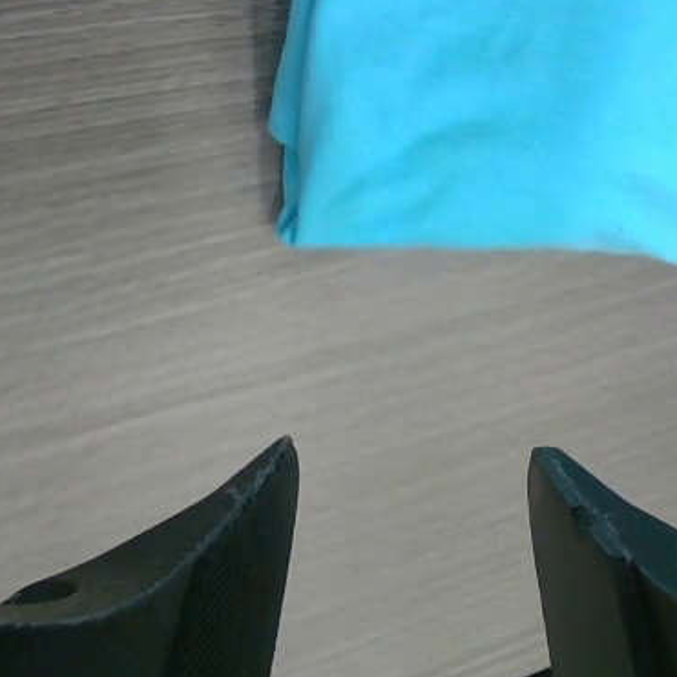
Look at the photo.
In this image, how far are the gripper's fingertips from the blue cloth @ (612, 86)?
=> 146 millimeters.
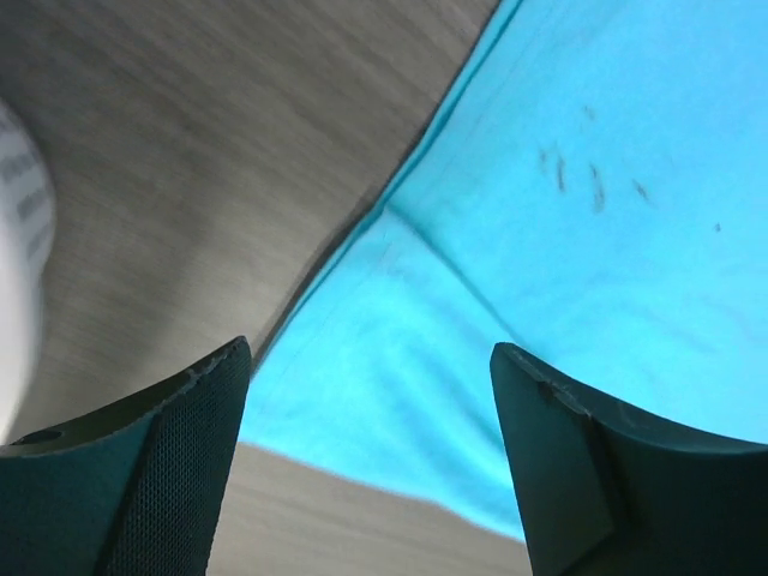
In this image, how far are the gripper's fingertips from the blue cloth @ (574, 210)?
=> 133 millimeters.
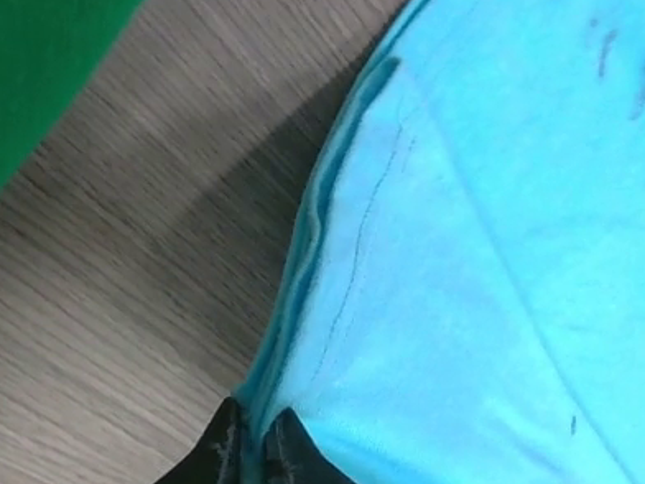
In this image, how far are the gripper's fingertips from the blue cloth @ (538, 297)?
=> 138 millimeters.
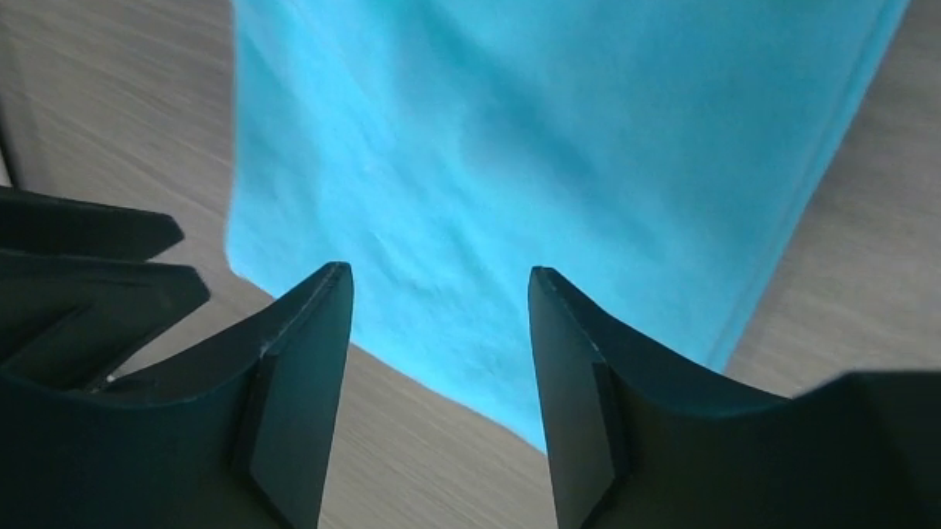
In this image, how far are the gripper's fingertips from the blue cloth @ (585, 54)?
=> 73 millimeters.
